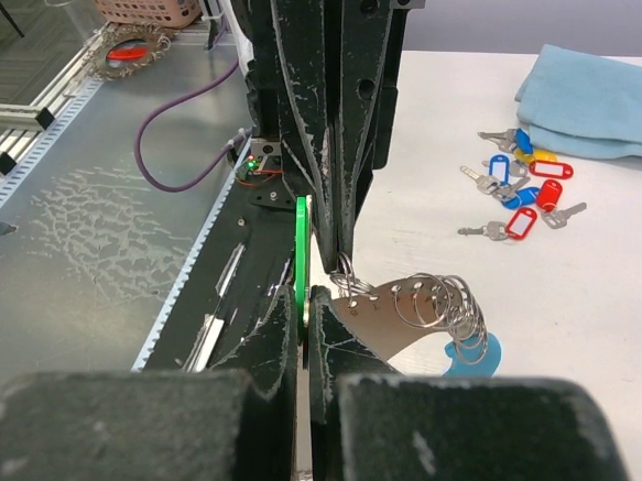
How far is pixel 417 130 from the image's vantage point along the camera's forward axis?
0.591 meters

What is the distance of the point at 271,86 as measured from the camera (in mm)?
212

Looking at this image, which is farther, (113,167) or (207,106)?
(207,106)

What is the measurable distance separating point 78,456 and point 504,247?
0.492 meters

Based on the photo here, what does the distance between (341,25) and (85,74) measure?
801 millimetres

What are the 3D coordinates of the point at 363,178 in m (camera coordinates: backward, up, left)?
(-0.239, 0.034, -0.024)

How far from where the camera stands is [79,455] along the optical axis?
3.0cm

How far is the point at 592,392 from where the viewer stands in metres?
0.378

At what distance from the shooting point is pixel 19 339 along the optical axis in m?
0.489

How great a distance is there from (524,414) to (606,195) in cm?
55.3

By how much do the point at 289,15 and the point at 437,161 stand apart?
0.412m

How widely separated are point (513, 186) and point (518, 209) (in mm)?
33

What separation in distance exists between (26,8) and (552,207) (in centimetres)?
375.8

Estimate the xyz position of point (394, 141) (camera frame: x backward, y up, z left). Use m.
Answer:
(-0.586, 0.134, -0.100)

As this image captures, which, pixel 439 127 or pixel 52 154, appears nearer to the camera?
pixel 439 127

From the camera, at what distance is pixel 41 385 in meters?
0.034

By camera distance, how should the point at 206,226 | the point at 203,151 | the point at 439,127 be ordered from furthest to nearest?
the point at 203,151
the point at 439,127
the point at 206,226

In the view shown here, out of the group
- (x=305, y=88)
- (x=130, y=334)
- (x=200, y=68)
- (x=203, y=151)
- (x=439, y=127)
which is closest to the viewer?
(x=305, y=88)

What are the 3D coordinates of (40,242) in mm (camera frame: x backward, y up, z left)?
(-571, -3, 382)

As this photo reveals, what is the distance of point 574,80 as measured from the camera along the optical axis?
0.548 metres

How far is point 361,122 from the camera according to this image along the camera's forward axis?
189 millimetres

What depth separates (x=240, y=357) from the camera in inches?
3.35

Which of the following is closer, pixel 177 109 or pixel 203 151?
pixel 203 151
